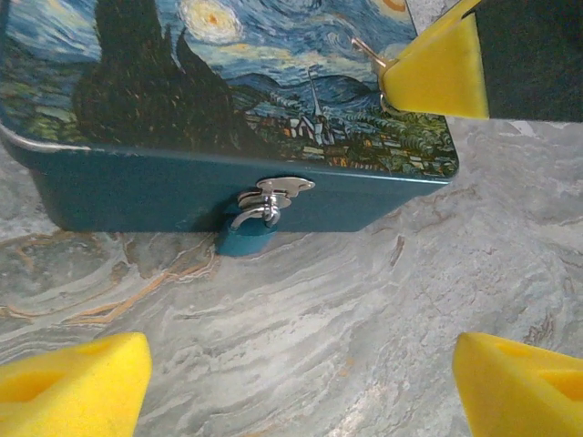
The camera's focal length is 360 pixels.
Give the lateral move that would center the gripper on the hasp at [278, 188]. 8 millimeters to the left
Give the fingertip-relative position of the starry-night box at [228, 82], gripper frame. 26 millimeters to the left, 61 millimeters up and 64 millimeters forward
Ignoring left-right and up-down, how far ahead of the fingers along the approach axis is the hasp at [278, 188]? 56 millimeters
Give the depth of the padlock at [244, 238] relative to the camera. 162 millimeters
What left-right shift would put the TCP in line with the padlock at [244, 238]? 25 millimeters to the left
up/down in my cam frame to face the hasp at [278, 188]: Up
